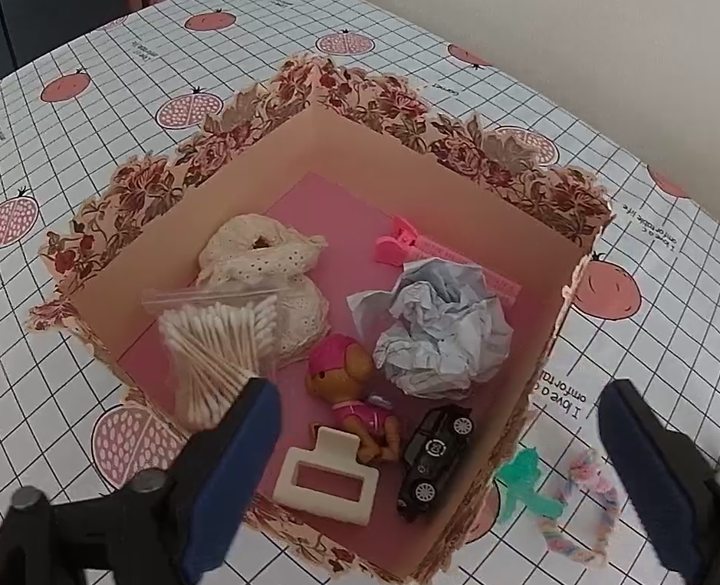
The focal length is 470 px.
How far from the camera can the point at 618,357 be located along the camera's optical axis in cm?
31.5

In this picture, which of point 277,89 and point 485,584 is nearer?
point 485,584

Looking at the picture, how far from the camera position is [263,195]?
1.150ft

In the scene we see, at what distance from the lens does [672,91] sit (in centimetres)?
41.7

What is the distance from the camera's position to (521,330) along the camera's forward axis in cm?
30.2

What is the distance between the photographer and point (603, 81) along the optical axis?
478 mm

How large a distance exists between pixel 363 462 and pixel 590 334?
198 mm

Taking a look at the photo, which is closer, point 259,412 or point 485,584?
point 259,412

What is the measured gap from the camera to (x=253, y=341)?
27.0cm

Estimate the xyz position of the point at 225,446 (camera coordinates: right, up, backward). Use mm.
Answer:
(-27, -30, -87)

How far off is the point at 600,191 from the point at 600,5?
1.172 ft

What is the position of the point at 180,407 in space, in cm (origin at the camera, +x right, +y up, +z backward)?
(-10.6, -6.7, -25.5)

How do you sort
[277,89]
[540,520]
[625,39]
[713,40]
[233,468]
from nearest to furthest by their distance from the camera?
1. [233,468]
2. [540,520]
3. [277,89]
4. [713,40]
5. [625,39]

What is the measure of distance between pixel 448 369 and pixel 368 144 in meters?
0.18

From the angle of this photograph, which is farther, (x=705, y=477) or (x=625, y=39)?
(x=625, y=39)

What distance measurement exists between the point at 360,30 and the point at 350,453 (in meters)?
0.52

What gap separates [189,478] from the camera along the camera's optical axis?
3.10 inches

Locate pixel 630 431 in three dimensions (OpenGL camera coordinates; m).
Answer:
(0.056, -0.031, -0.085)

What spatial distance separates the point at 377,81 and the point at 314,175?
0.12 meters

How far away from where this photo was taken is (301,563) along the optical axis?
23.5 cm

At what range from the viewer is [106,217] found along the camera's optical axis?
225mm

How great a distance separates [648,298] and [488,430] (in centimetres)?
20.9

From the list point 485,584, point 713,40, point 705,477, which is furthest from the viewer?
point 713,40
